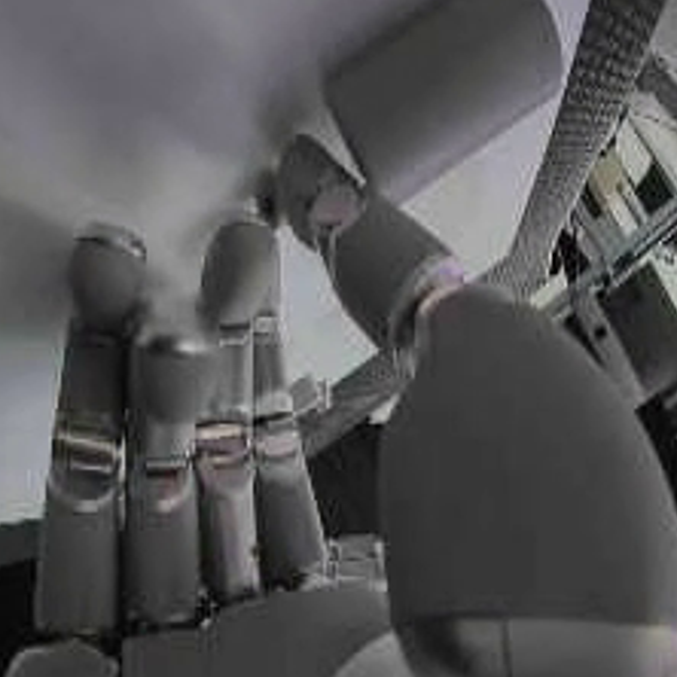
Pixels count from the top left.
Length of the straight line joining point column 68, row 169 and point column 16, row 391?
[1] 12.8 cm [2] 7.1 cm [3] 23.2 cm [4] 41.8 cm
2

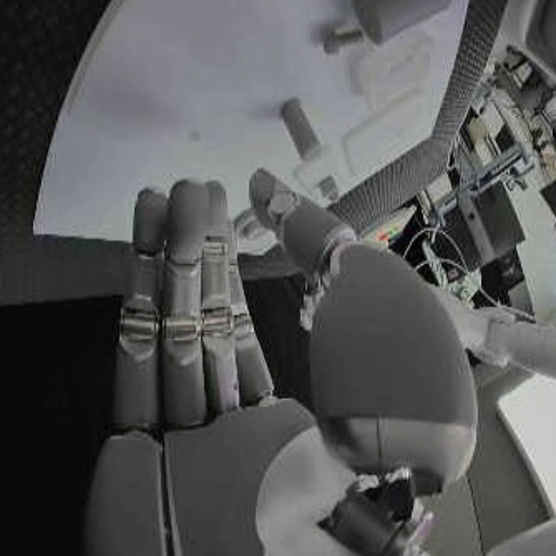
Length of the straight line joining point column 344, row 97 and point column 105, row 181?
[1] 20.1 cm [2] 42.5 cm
1

